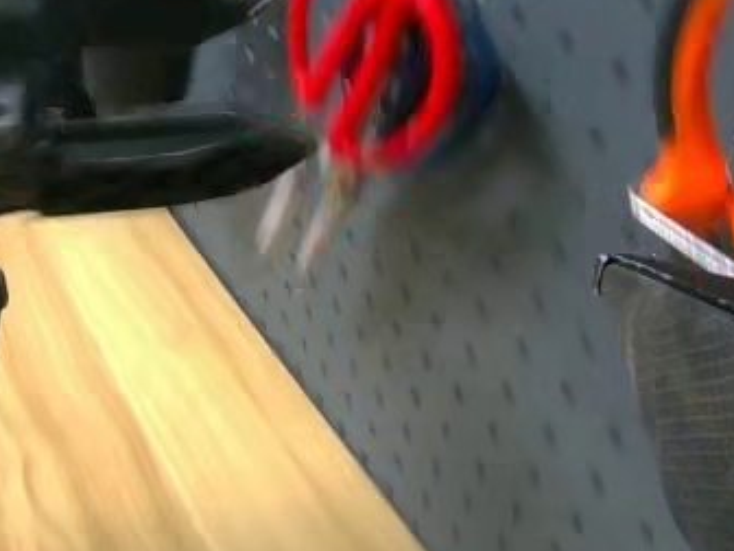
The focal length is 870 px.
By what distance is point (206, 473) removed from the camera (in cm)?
46.6

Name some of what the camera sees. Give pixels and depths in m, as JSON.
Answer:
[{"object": "scissors", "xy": [370, 66], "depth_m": 0.305}]

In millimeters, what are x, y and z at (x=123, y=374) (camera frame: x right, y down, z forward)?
(-147, 61, 512)

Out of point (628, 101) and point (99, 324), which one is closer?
point (628, 101)

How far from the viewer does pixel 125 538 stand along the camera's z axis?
1.398ft

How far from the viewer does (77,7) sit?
236 mm

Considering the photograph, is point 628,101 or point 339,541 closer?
point 628,101

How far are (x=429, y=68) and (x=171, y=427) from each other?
0.908ft

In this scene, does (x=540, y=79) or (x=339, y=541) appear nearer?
(x=540, y=79)

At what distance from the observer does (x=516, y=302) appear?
0.341 metres

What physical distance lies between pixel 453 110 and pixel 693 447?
226mm

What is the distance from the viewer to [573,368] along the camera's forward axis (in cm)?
32.7

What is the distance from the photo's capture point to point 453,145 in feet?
1.125

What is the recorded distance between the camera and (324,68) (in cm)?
32.3

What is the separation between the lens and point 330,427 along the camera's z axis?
0.508 metres

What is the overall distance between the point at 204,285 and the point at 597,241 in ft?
1.143

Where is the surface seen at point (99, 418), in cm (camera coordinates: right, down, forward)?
(-15.3, 8.3, 48.3)

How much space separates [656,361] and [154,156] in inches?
6.63
